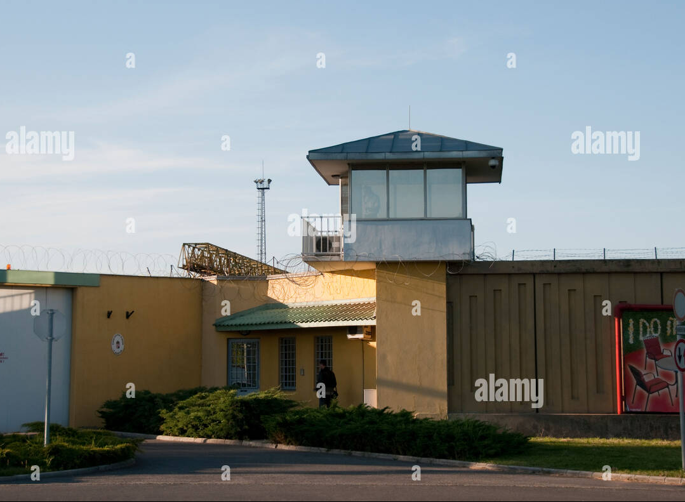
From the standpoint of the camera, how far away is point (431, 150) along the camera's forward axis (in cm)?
2063

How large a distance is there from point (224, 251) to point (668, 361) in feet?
59.4

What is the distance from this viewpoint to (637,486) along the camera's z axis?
13152 millimetres

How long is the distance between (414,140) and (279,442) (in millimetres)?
7811

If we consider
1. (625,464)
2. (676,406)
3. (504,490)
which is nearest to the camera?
(504,490)

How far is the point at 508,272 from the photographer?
21.1 meters

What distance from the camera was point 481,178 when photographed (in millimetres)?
22396

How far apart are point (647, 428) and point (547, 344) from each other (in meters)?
2.87

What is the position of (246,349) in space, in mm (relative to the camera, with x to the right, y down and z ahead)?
(-2833, 2888, 25660)

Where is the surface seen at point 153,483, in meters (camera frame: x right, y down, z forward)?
(-2.77, 3.42, 12.77)

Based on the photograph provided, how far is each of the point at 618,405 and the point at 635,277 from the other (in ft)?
9.97

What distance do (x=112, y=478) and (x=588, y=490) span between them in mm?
7104

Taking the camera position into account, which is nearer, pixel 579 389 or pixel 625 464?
pixel 625 464

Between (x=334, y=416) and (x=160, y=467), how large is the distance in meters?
4.66

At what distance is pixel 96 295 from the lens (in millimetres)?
24276

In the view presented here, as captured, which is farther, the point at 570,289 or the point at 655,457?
the point at 570,289

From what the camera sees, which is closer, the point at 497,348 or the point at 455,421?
the point at 455,421

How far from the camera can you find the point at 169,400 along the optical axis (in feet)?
71.9

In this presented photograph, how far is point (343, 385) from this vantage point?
23.2 meters

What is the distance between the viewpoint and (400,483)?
13108mm

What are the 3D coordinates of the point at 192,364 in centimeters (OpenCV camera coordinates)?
(-450, 341, 2621)

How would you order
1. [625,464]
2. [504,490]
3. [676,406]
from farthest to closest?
[676,406], [625,464], [504,490]

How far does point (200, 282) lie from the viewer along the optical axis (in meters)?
26.7
